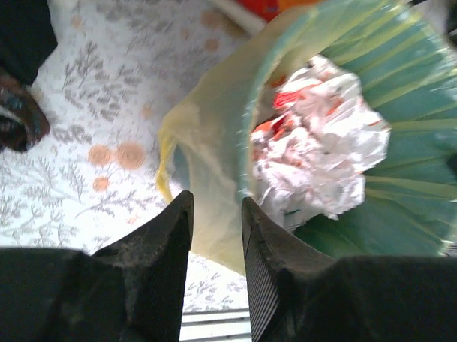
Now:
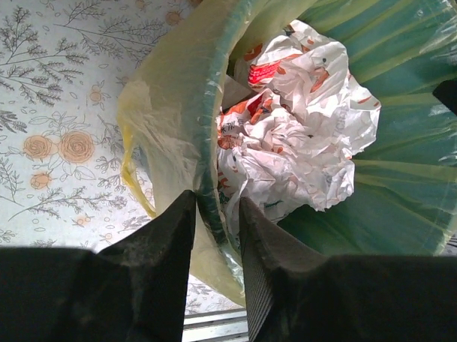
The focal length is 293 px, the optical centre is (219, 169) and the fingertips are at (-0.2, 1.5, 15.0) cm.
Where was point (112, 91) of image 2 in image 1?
[160, 108]
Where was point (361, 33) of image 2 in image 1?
[372, 66]
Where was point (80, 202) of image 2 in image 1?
[132, 204]
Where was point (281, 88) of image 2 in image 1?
[302, 111]
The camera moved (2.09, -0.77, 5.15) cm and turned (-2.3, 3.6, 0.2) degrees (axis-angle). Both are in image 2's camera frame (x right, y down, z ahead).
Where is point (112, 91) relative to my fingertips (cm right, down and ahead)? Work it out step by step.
In image 1: (160, 108)
Lens distortion: small
Corrected for the turn = (160, 108) rotated by (2.3, -3.6, -0.2) degrees = (140, 95)
Disparity in x = 140 - 112 = 28 px
Pixels from centre = 140 - 219 = -79 px
Depth = (focal length · move right - pixels from centre · move ahead) / disparity = (293 · 2.09 - (-79) · 5.15) / 28 = (612.37 - (-406.85)) / 28 = 1019.22 / 28 = 36.4 cm
Right of the camera ≈ -13.5 cm
Down from the camera ≈ -9.9 cm
From the fingertips = (right, down, depth) - fingertips = (-13.5, -9.9, 36.4) - (-0.2, 1.5, 15.0) = (-13.3, -11.4, 21.4) cm
Between the fingers? no
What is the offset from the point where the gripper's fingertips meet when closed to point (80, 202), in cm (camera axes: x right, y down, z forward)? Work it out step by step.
In image 1: (132, 204)
Lens distortion: small
Corrected for the turn = (132, 204) rotated by (2.3, -3.6, -0.2) degrees = (112, 193)
Disparity in x = 112 - 80 = 32 px
Pixels from centre = 112 - 219 = -107 px
Depth = (focal length · move right - pixels from centre · move ahead) / disparity = (293 · 2.09 - (-107) · 5.15) / 32 = (612.37 - (-551.05)) / 32 = 1163.42 / 32 = 36.4 cm
Right of the camera ≈ -17.5 cm
Down from the camera ≈ 4.1 cm
From the fingertips = (right, down, depth) - fingertips = (-17.5, 4.1, 36.4) - (-0.2, 1.5, 15.0) = (-17.3, 2.6, 21.4) cm
Between the fingers? no
